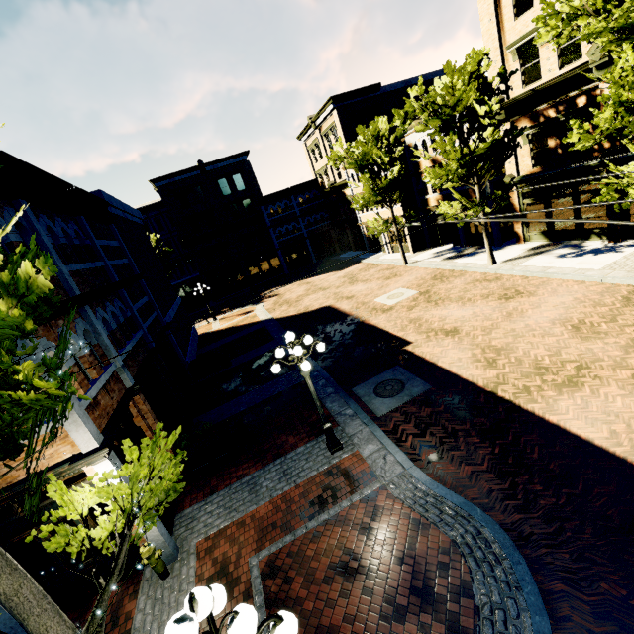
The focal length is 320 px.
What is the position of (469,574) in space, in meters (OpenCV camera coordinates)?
(2.55, 4.31, 5.31)

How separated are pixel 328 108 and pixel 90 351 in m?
31.8

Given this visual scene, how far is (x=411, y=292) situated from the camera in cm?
1889

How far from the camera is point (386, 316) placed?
55.2ft

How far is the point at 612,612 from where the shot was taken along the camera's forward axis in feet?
14.4

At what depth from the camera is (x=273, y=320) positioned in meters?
22.9

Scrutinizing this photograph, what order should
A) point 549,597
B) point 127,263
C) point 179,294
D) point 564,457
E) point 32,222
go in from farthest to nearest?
point 179,294
point 127,263
point 32,222
point 564,457
point 549,597

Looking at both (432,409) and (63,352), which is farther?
(432,409)

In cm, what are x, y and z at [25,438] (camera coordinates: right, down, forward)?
(-214, 89, 232)

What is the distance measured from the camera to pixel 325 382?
1238 centimetres

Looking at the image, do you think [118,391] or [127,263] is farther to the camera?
[127,263]

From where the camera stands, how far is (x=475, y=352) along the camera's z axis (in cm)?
1112

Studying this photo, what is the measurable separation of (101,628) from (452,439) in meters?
7.37

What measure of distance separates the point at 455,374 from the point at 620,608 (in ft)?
20.8

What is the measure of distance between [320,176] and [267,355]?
98.9ft

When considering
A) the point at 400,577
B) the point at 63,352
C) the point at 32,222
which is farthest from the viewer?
the point at 32,222

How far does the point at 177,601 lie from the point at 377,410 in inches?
258

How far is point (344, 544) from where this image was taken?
6367 millimetres

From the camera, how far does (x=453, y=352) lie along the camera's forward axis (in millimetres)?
11602

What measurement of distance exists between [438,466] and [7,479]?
8.86 metres

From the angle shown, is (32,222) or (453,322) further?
(453,322)

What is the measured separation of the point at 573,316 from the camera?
36.5ft

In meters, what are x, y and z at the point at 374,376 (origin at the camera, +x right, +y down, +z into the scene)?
(2.16, 2.23, 11.81)
